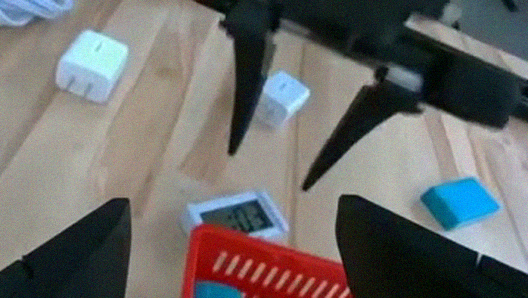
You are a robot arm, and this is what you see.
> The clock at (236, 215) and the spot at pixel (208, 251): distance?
Close to 6.8 centimetres.
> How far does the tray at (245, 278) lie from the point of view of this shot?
25.1 centimetres or so.
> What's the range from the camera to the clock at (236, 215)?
Approximately 30.5 centimetres.
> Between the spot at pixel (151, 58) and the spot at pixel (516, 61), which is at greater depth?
The spot at pixel (516, 61) is further.
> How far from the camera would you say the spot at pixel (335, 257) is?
Depth: 33.7 centimetres.
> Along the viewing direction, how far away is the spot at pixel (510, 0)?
Around 375.8 centimetres.
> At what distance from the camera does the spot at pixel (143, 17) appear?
That's 43.6 centimetres.
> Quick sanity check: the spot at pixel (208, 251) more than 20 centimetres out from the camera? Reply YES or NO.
YES
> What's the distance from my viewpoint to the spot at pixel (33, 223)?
25.6 centimetres from the camera.
